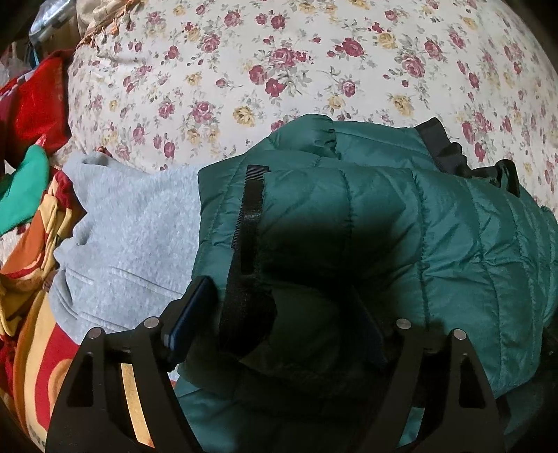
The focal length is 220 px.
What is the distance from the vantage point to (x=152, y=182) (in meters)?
0.194

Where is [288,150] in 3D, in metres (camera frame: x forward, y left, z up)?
(0.139, -0.008, 0.053)

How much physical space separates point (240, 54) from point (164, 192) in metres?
0.184

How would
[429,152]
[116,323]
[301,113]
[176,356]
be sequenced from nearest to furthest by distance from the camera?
[176,356] < [116,323] < [429,152] < [301,113]

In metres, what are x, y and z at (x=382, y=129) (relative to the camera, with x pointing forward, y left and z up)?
(0.147, -0.086, 0.080)

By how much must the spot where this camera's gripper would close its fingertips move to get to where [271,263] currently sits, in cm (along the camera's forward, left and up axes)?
(-3.5, 0.2, 1.9)

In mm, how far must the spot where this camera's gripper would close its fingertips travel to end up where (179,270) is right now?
84

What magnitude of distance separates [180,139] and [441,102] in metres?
0.310

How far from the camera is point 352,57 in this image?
163 millimetres

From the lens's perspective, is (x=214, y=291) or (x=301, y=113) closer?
(x=214, y=291)

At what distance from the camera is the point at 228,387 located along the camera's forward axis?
0.077 meters

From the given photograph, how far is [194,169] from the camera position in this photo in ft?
0.646

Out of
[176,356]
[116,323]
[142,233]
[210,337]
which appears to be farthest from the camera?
[142,233]

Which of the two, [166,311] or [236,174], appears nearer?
[166,311]

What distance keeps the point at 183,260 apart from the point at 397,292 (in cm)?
15.6

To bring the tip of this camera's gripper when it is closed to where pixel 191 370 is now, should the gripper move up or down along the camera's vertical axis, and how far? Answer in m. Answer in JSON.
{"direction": "down", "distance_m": 0.032}

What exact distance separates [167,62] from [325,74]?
23.5cm

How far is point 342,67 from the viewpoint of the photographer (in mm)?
170

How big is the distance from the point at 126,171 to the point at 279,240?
24.3 centimetres

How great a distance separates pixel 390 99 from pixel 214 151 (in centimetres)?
19.9

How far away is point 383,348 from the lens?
0.062 m

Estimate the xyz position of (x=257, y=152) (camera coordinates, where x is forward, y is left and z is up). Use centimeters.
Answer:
(14.4, 1.3, 5.3)

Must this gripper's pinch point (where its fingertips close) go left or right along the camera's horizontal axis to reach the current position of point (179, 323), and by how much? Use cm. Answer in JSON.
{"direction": "left", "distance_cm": 3.7}

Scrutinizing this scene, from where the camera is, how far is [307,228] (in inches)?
3.69

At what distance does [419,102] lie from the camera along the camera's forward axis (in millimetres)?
164

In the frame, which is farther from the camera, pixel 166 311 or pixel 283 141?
pixel 283 141

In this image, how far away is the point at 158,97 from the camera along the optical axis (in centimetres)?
22.5
